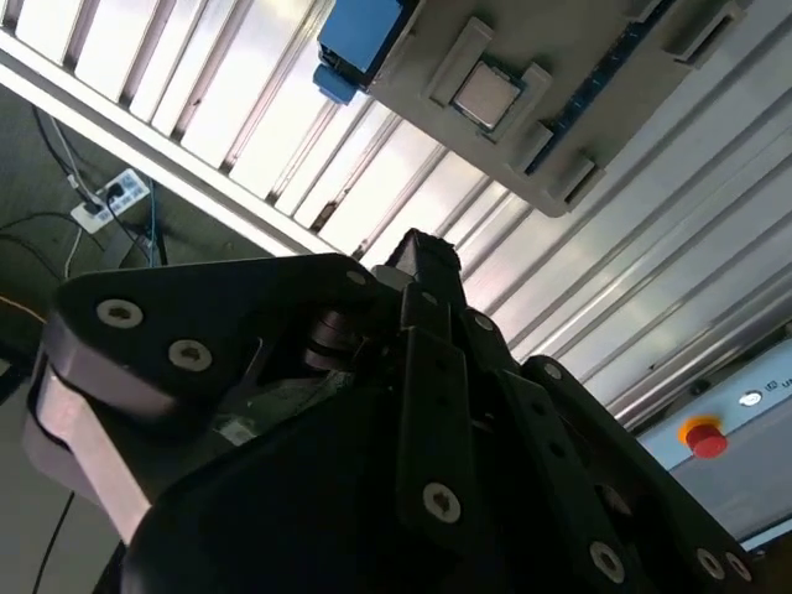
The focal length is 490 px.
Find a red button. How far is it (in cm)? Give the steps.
Location: (705, 439)
Endpoints: (694, 427), (718, 455)
Size in the image = √((718 - 694)² + (455 - 427)²) = 37 px
Physical size ≈ 3.0 cm
Depth = focal length · physical size / size in the image = 490 · 3.0 / 37 = 39.7 cm
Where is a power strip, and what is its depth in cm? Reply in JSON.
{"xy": [136, 191], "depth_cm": 124.1}
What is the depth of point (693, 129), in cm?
33.7
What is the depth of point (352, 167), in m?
0.363
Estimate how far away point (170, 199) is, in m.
1.269
